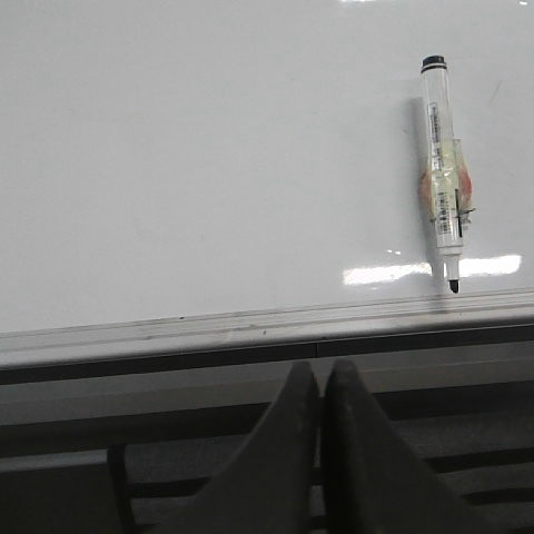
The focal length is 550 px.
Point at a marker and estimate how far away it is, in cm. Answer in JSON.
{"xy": [443, 164], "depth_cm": 30.8}
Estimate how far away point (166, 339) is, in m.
0.31
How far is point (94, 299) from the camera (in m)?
0.32
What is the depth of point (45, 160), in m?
0.33
